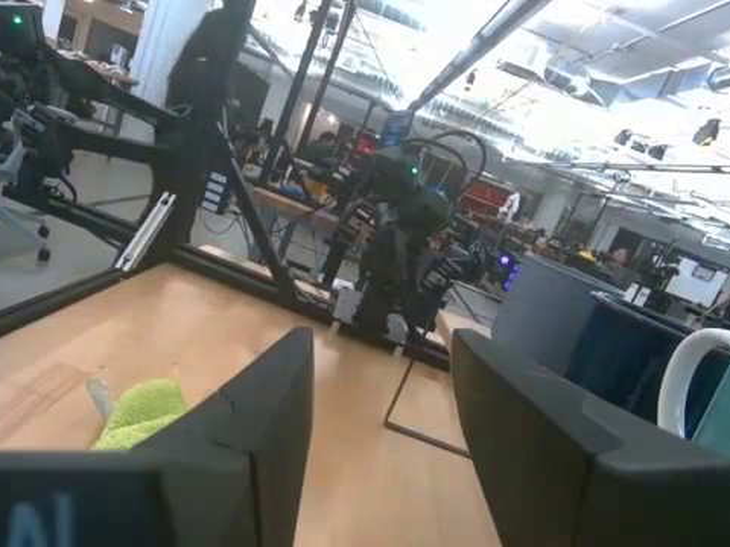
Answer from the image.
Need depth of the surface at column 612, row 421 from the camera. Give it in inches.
Around 2.8 in.
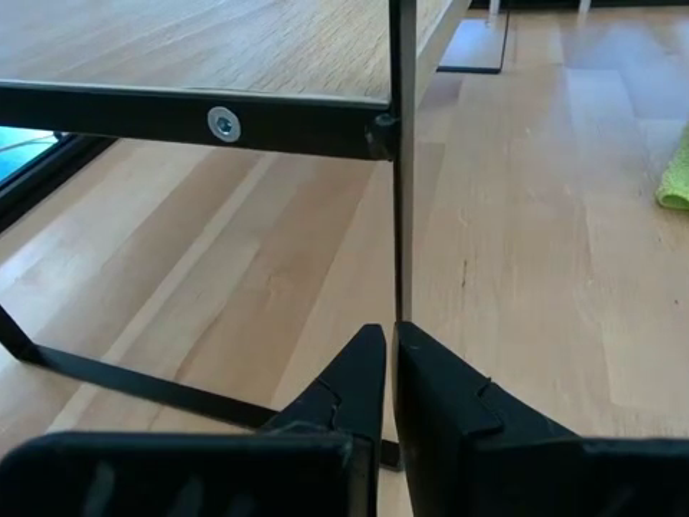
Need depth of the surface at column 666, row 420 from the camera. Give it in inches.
Around 7.2 in.
